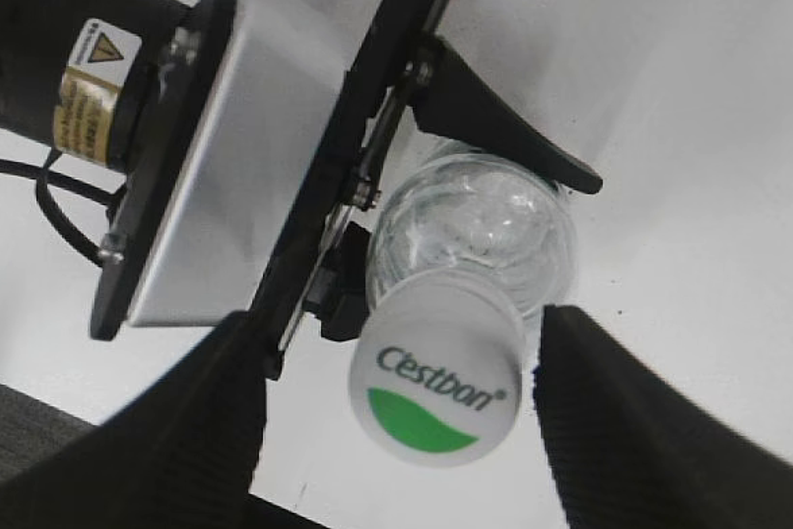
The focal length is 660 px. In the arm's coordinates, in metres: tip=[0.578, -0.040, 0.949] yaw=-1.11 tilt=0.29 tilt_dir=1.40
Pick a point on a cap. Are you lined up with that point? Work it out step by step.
Cap: pixel (436, 386)
Spot straight below the gripper: (402, 358)
Error right in the image ≈ 0.006 m
Error up in the image ≈ -0.003 m
Image right, in the arm's axes = (cos(yaw), sin(yaw)) = (cos(-1.11), sin(-1.11)) = (0.445, -0.896)
Image up, in the arm's axes = (-sin(yaw), cos(yaw)) = (0.896, 0.445)
Move = error right × image right + error up × image up = 0.006 × (0.445, -0.896) + (-0.003) × (0.896, 0.445) = (0.000, -0.007) m
New position = tip + move = (0.578, -0.040) + (0.000, -0.007) = (0.578, -0.047) m
Length of the move = √(0.000² + (-0.007)²) = 0.007 m
Lined up (within 0.02 m)? 0.007 < 0.02, so yes
